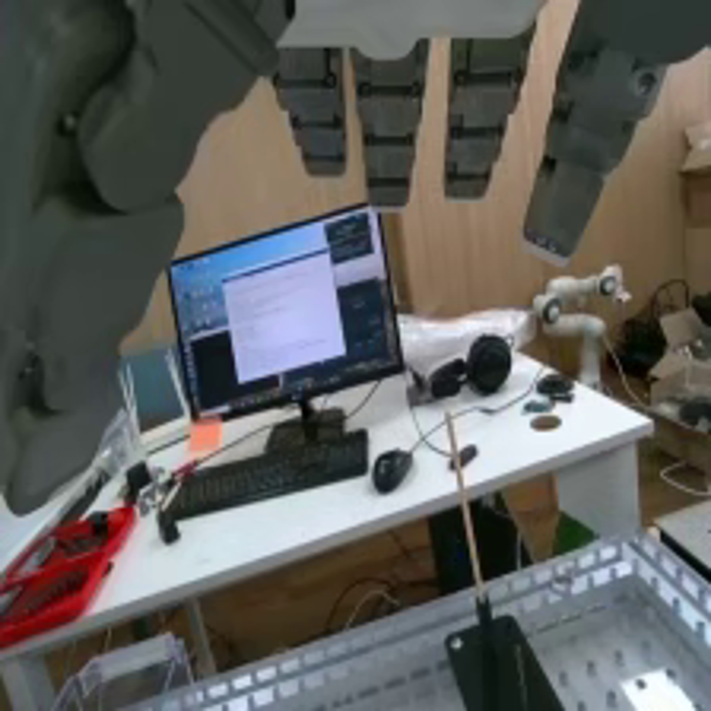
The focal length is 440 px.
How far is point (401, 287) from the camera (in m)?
2.608
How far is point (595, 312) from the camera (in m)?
2.868
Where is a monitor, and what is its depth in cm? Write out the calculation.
Position in the image: (287, 309)
Opposite edges: (178, 342), (387, 290)
Size in the image = sqrt((387 - 178)**2 + (342 - 290)**2) = 215 px
Actual size ~ 51.9 cm
Depth = focal length * actual size / size in the image = 440 * 51.9 / 215 = 106.2 cm
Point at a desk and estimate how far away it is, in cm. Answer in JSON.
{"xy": [379, 509], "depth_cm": 74.5}
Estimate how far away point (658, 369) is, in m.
2.157
